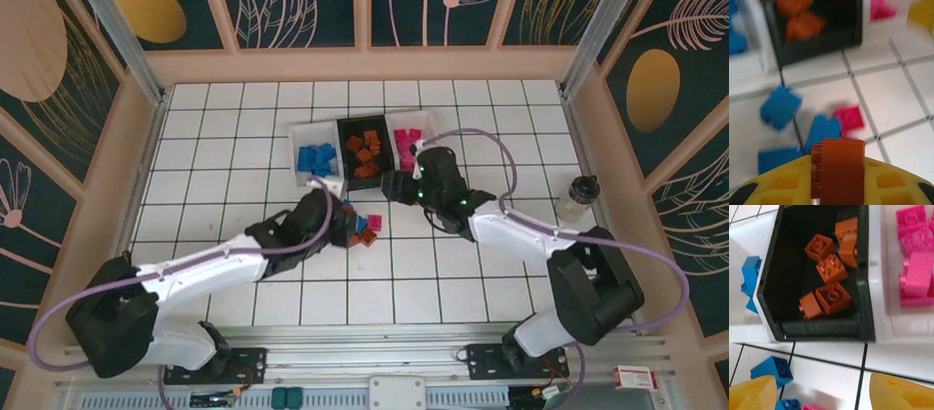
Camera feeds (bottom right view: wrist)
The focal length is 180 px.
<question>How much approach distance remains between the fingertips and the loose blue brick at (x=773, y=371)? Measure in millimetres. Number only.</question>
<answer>99</answer>
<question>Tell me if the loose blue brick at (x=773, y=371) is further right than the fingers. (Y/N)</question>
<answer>N.</answer>
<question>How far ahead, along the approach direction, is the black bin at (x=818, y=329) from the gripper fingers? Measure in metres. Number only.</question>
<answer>0.10</answer>
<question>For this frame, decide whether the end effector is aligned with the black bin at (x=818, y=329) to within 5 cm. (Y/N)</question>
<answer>Y.</answer>
